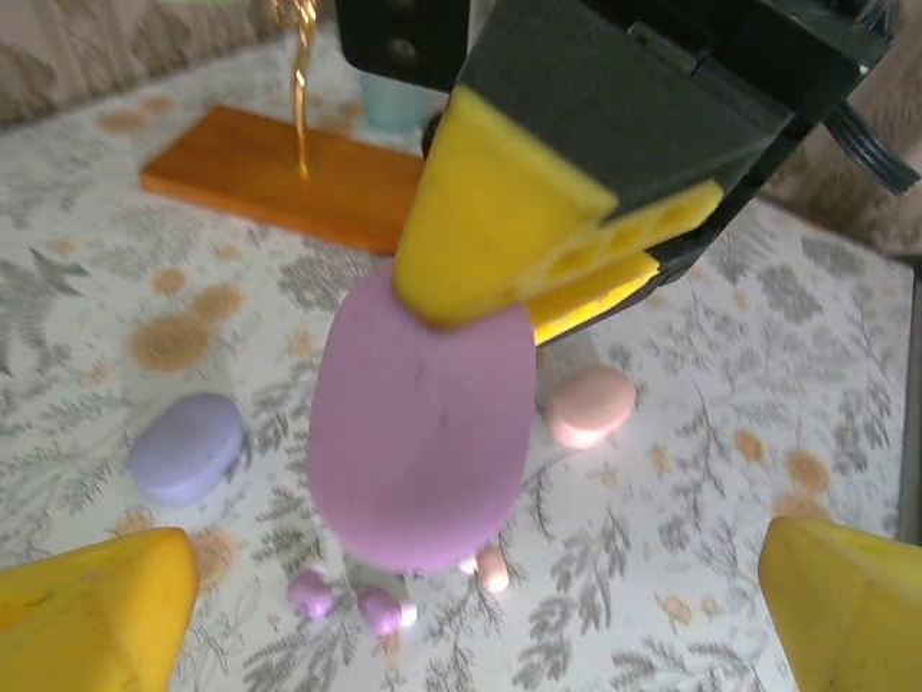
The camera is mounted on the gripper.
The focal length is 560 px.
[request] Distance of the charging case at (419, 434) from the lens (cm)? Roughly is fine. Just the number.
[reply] 10
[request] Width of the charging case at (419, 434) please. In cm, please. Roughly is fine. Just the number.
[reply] 4
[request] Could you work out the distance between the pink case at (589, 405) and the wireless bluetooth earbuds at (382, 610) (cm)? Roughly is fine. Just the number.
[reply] 16
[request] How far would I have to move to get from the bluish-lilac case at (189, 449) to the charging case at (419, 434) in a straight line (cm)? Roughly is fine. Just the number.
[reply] 22
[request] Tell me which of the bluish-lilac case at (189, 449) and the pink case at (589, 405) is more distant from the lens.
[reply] pink case
